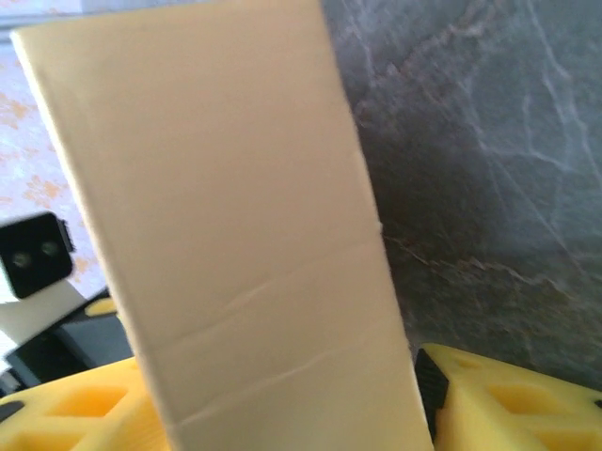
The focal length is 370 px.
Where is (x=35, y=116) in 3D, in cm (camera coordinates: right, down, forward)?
(-46.5, -18.2, 62.8)

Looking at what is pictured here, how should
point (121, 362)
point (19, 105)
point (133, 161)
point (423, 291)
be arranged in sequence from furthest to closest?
point (19, 105) → point (423, 291) → point (121, 362) → point (133, 161)

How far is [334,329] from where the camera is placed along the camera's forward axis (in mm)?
66

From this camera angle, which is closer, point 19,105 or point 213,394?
point 213,394

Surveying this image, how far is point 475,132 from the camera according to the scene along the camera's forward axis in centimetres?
7.5

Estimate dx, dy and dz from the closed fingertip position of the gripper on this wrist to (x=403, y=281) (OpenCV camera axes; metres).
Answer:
(0.029, -0.017, 0.017)

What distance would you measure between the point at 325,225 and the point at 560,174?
0.137 feet

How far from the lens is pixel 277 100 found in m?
0.061

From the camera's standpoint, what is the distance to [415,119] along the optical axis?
0.087m

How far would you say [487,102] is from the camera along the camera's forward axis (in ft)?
0.232

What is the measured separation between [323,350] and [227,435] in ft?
0.069

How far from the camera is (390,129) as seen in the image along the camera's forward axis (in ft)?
0.310

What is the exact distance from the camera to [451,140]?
0.080 m

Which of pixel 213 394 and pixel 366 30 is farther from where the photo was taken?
pixel 366 30

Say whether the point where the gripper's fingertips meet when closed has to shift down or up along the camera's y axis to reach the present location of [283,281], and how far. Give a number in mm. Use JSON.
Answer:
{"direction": "up", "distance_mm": 25}

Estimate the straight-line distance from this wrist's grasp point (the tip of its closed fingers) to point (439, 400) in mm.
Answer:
32

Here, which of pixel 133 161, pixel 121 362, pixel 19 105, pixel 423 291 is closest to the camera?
pixel 133 161

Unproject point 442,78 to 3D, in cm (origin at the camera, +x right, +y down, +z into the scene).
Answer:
(2.9, -3.0, 7.7)

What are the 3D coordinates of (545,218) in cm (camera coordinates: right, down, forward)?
(4.5, -0.1, 6.8)

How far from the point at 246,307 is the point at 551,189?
0.058 meters

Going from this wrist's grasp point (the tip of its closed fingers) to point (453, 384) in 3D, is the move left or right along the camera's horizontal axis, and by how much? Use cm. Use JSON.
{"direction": "right", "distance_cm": 2.9}

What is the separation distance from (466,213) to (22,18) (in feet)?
2.533

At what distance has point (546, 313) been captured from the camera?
7.4 centimetres

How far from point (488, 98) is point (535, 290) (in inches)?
1.57

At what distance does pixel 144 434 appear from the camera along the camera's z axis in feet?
0.210

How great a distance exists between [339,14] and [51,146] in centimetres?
71.4

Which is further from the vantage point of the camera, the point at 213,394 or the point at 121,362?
the point at 121,362
